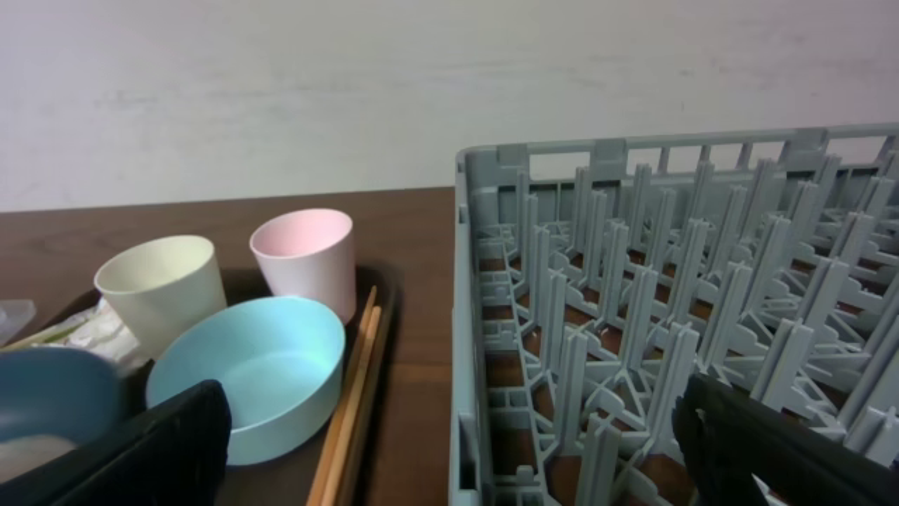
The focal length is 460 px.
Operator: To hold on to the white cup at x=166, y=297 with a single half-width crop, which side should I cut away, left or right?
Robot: right
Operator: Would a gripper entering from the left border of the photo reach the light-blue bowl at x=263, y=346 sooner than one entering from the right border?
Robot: yes
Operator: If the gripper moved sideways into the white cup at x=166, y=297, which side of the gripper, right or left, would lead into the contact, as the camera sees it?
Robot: left
